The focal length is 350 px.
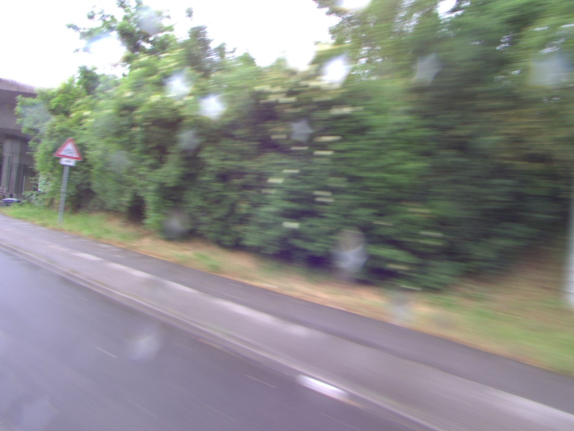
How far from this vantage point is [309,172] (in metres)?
6.87

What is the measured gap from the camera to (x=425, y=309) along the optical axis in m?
6.13

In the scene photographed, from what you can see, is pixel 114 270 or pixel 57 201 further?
pixel 57 201

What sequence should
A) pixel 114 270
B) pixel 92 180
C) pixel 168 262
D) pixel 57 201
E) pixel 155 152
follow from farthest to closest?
pixel 57 201
pixel 92 180
pixel 155 152
pixel 168 262
pixel 114 270

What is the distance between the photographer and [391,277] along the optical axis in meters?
7.16

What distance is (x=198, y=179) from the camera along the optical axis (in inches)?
372

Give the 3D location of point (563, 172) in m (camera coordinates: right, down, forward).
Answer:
(4.94, -0.73, 6.38)

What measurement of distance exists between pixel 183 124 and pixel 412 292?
6.43m

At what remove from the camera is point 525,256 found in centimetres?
681

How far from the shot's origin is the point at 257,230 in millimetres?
8334

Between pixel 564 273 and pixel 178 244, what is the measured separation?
30.1 feet

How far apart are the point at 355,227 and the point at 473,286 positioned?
238cm

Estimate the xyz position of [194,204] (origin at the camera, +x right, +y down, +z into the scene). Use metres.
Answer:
(-2.38, -0.27, 9.14)

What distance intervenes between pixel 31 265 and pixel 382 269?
23.7 ft

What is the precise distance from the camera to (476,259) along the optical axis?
6.62 metres

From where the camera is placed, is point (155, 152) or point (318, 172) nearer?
point (318, 172)

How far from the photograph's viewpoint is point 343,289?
276 inches

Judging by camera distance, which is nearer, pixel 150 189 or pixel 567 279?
pixel 567 279

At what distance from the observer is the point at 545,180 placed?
21.1ft

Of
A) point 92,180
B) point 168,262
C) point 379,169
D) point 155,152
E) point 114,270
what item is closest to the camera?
point 379,169

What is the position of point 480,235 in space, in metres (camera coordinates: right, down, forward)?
(3.53, 0.36, 6.48)

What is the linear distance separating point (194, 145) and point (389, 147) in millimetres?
5202

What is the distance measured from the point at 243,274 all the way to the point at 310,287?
1.51 metres
